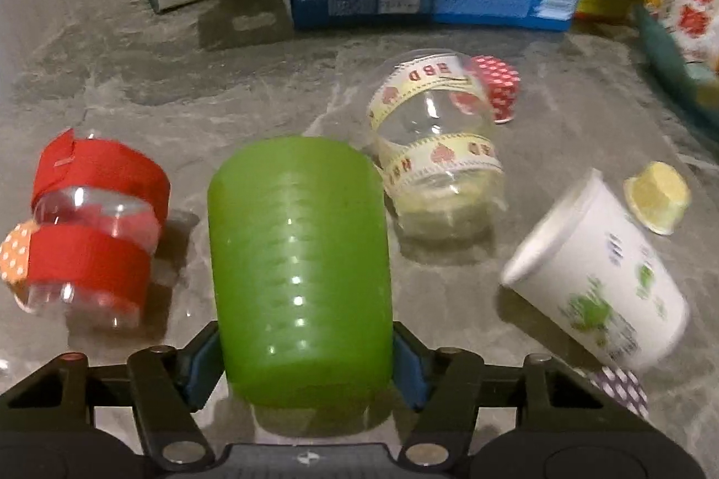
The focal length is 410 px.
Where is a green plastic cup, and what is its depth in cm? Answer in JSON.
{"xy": [299, 270], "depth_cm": 12.1}
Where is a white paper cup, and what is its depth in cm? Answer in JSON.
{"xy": [597, 281], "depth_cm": 13.3}
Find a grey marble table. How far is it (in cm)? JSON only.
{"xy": [216, 111], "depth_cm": 26.5}
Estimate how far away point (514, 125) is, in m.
0.255
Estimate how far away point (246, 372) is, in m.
0.121
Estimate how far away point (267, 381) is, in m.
0.119
